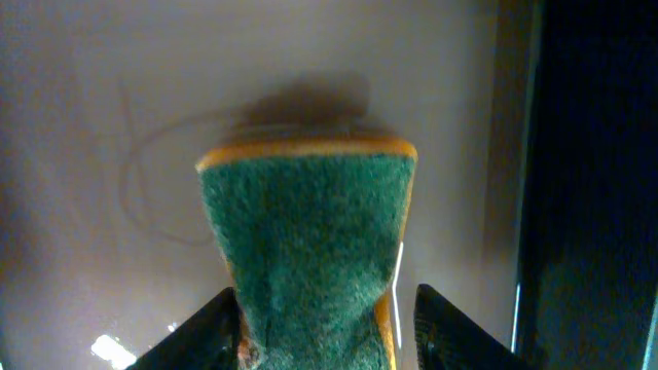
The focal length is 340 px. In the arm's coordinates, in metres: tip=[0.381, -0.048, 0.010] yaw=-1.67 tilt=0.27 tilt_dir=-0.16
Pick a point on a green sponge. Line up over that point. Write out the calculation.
Green sponge: pixel (307, 236)
Going straight down, the gripper lands at: (326, 303)
Offset right in the image ≈ -0.004 m
Offset up in the image ≈ 0.024 m
Image right, in the arm's axes = (cos(yaw), sin(yaw)) = (cos(-1.67), sin(-1.67)) = (-0.099, -0.995)
Image up, in the arm's axes = (-sin(yaw), cos(yaw)) = (0.995, -0.099)
Move = offset right · image right + offset up · image up = -0.004 · (-0.099, -0.995) + 0.024 · (0.995, -0.099) = (0.024, 0.002) m
Target = tip + move = (0.381, -0.048) + (0.024, 0.002) = (0.405, -0.046) m
Length of the move = √(0.024² + 0.002²) = 0.024 m
Lined up already (within 0.02 m)? 0.024 ≥ 0.02, so no
